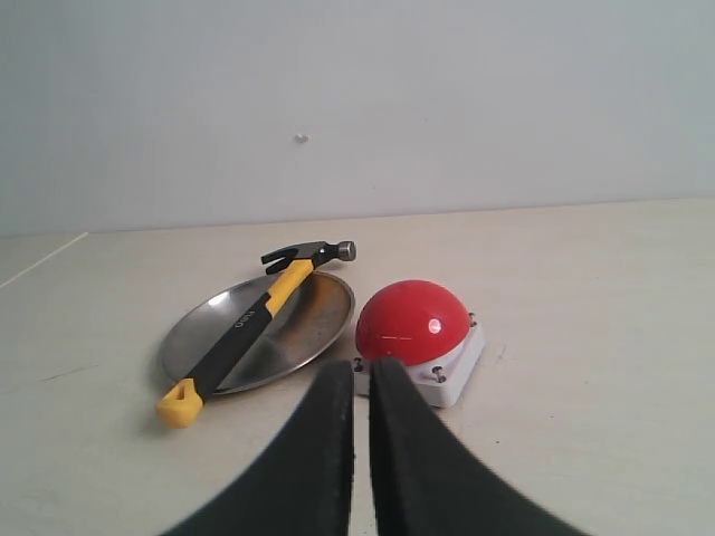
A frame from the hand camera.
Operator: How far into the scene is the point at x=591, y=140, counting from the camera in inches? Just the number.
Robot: 24.7
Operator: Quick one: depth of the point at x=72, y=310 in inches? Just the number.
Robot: 29.4
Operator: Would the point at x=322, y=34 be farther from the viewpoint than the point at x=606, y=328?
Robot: yes
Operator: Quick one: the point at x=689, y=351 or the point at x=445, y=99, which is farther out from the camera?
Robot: point at x=445, y=99
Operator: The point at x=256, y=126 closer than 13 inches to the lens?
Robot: no
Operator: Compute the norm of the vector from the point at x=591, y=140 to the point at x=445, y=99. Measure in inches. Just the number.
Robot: 6.8
